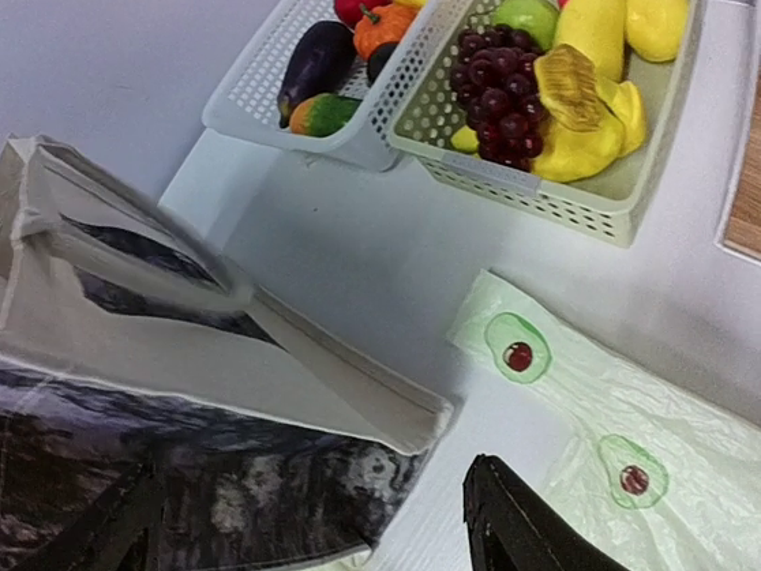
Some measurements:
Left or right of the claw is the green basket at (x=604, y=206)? Right.
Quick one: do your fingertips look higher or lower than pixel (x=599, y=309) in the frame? Lower.
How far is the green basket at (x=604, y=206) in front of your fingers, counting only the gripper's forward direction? 16.5 centimeters.
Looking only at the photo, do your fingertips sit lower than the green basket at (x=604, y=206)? Yes.
